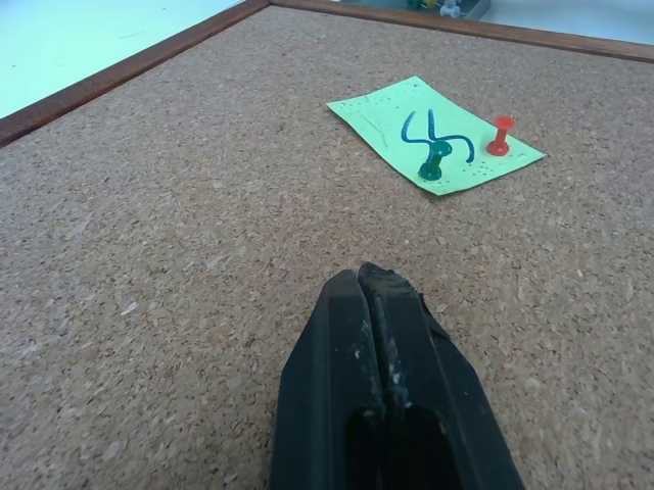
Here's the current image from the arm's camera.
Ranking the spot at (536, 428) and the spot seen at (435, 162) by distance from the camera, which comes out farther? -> the spot seen at (435, 162)
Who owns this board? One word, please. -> Unknown
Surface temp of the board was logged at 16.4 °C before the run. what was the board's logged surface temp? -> 16.4 °C
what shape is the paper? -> It's a four-sided, roughly rectangular sheet.
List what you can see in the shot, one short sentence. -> A wood-framed cork board, a green note with a blue marking, a red pushpin, a green pushpin and dark gripper jaws.
